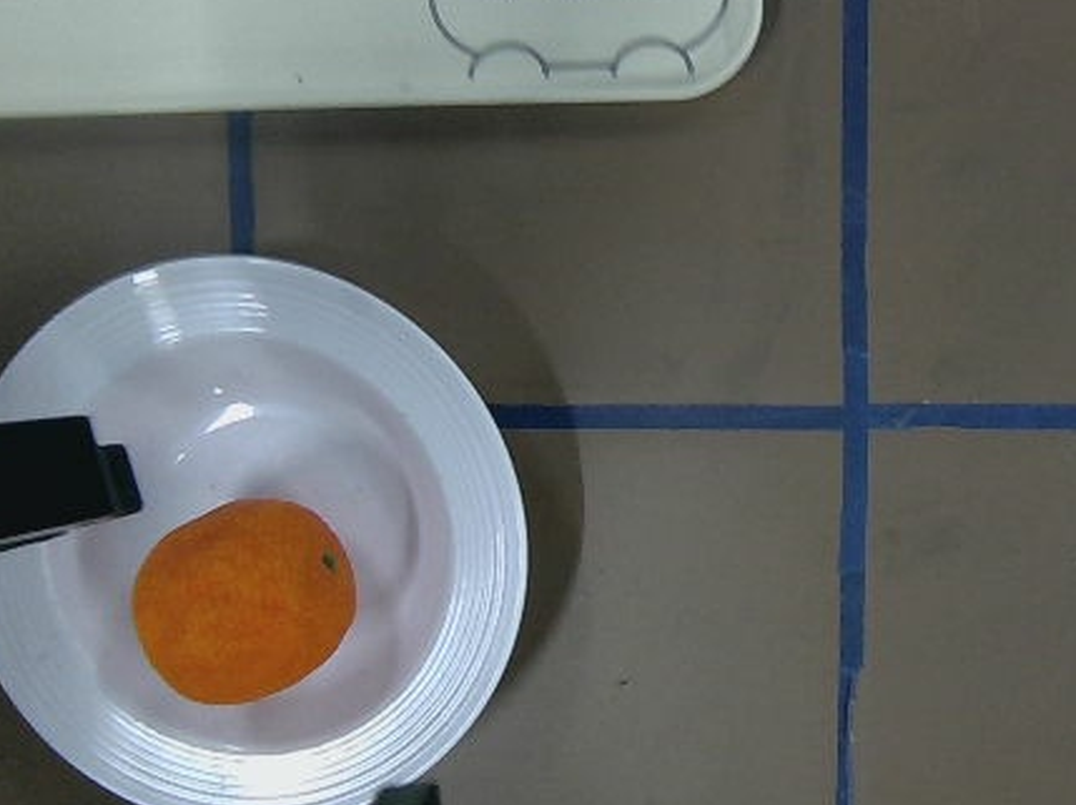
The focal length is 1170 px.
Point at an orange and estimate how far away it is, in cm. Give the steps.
Pixel: (244, 590)
Endpoints: (204, 514), (284, 687)
Apparent size = √((284 − 204)² + (687 − 514)²) = 191 px
Real size ≈ 7.0 cm
Depth = focal length × real size ÷ apparent size = 1170 × 7.0 ÷ 191 = 42.9 cm
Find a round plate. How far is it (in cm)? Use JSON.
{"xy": [244, 377], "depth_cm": 45.9}
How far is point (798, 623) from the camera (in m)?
0.476
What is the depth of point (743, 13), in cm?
45.0
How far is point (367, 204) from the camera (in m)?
0.467
